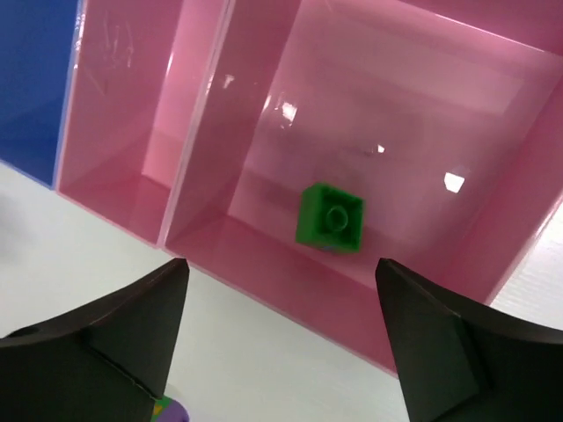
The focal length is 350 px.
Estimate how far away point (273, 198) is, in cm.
23.2
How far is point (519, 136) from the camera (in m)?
0.180
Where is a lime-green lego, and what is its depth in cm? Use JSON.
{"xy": [331, 213], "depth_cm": 19.9}
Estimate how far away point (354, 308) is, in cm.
19.7
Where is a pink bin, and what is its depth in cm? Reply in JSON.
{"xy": [142, 76], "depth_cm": 21.8}
